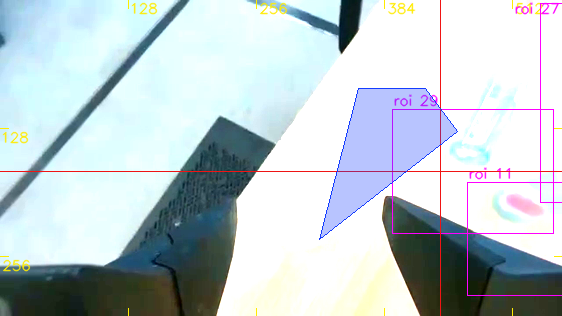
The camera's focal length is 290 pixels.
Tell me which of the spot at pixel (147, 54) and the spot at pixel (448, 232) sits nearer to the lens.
the spot at pixel (448, 232)
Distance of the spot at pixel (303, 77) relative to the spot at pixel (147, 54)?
88.0 cm
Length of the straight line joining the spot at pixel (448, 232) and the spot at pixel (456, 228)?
0.4 cm
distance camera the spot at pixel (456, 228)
7.6 cm
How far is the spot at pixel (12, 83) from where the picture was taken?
162.7 cm
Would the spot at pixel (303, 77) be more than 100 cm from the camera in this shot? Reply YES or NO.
YES
